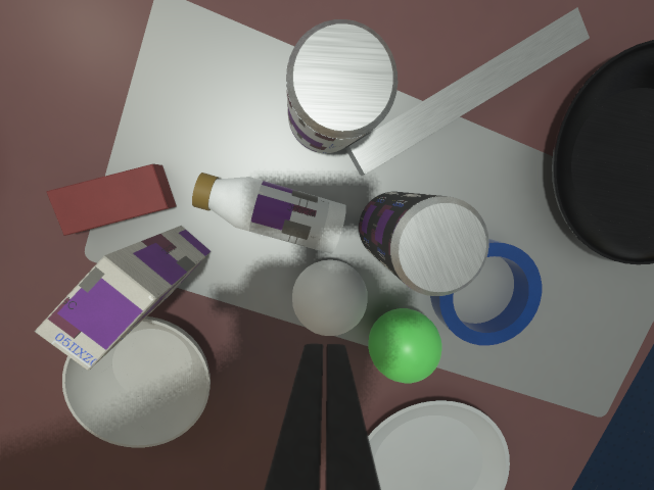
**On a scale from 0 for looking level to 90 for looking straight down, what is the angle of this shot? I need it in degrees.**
79

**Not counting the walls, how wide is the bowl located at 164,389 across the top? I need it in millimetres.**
117

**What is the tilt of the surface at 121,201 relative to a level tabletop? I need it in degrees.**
0

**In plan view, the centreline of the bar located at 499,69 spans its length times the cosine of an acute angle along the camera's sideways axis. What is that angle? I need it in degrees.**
31

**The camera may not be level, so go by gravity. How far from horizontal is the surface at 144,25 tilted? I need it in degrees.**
4

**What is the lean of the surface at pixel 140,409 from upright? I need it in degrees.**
44

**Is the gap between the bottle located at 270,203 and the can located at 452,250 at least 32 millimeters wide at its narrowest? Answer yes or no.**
No.

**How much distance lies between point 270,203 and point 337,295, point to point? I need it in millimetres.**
92

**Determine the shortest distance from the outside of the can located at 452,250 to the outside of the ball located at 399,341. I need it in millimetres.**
41

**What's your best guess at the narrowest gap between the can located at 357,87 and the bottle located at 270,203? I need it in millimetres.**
38

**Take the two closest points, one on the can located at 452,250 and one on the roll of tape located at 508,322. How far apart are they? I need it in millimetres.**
29

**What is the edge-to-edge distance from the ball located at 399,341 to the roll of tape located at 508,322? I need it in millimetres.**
13

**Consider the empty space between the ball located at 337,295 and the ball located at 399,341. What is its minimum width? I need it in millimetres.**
18

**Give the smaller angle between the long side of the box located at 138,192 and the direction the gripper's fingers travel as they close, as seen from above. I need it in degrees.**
16

